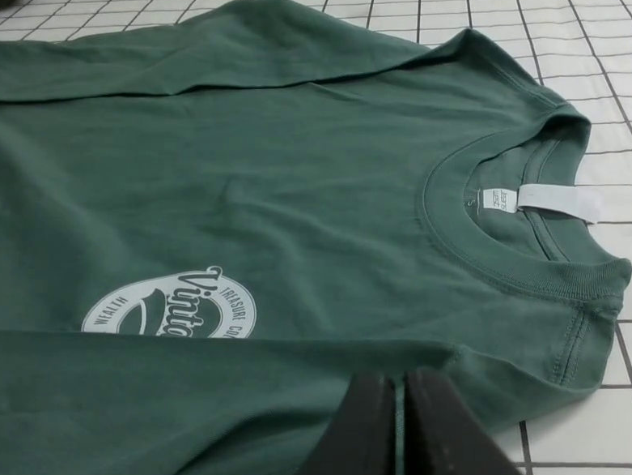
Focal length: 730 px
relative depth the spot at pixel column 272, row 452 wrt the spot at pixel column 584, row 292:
-6.3cm
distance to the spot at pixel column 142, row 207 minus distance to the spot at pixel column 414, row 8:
-25.4cm
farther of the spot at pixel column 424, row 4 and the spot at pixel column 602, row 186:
the spot at pixel column 424, row 4
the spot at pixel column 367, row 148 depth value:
48.5cm
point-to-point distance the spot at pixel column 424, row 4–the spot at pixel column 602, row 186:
35.2cm
